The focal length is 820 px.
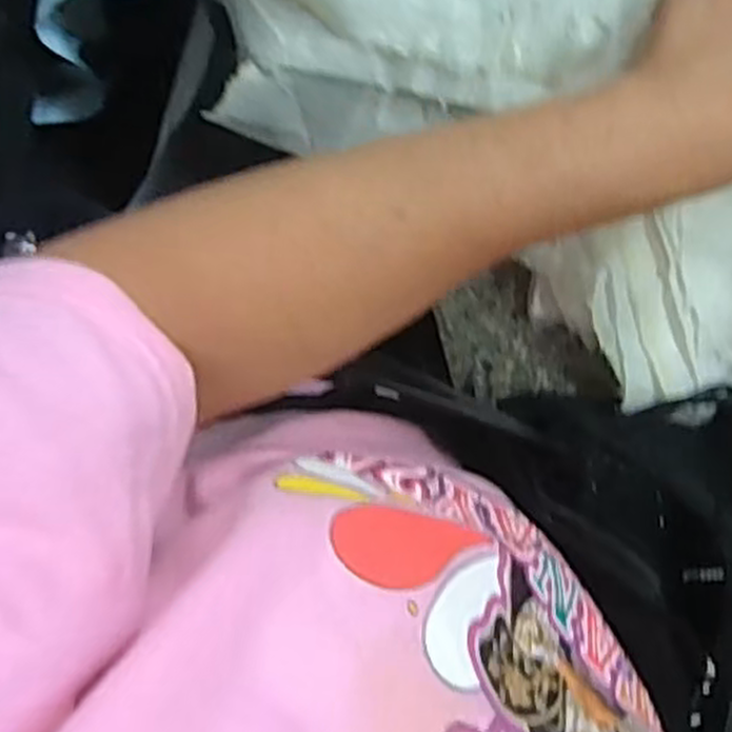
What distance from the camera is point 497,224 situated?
0.942 ft

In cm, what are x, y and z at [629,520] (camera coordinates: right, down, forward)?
(11.9, 6.9, 35.8)

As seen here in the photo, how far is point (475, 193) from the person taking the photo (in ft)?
0.929

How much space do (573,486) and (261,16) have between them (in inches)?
9.96

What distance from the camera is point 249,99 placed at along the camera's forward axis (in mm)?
391

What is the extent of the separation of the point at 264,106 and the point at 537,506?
224 mm

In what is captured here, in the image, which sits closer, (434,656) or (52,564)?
(52,564)

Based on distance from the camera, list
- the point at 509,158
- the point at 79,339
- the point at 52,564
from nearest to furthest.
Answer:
the point at 52,564, the point at 79,339, the point at 509,158

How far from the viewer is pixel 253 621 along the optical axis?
20.2 centimetres

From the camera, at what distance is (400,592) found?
0.793 ft

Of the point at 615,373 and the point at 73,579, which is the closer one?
the point at 73,579

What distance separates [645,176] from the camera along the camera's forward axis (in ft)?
0.937

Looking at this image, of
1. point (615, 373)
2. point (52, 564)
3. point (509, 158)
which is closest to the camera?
point (52, 564)

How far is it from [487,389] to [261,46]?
0.650 ft

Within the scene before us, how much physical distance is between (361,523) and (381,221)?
0.325ft

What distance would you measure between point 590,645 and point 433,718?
0.353ft

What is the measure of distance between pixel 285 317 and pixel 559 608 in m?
0.150

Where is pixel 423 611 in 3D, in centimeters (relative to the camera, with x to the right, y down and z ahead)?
(1.9, 7.0, 24.5)

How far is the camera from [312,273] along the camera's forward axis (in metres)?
0.272

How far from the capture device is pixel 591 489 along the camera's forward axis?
354 mm

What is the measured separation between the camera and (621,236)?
374 mm

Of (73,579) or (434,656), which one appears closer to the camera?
(73,579)

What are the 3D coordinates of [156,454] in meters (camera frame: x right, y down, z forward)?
(-0.057, 0.024, 0.251)
